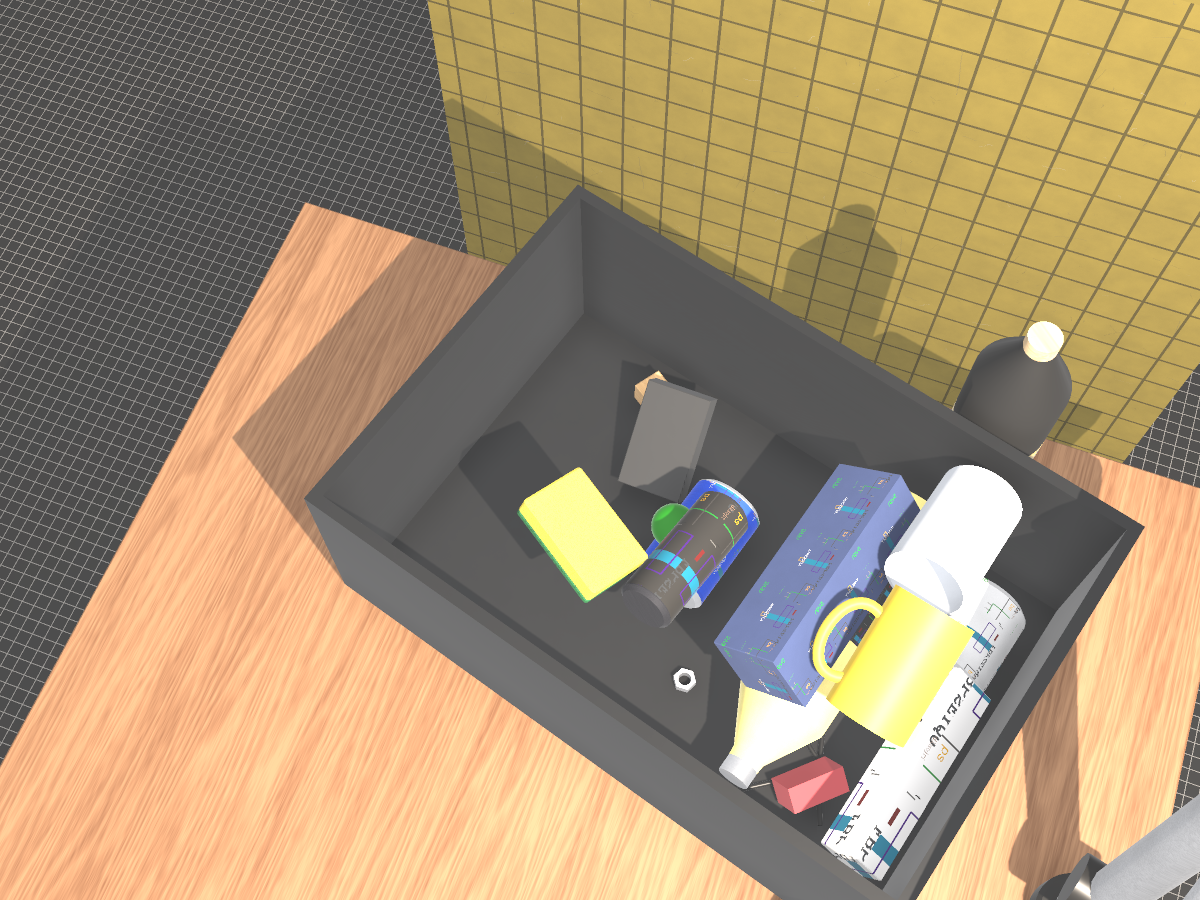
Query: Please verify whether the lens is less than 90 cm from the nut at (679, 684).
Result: No.
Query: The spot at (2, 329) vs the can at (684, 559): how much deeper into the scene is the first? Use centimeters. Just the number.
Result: 135
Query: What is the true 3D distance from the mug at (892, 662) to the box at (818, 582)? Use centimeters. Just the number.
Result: 10
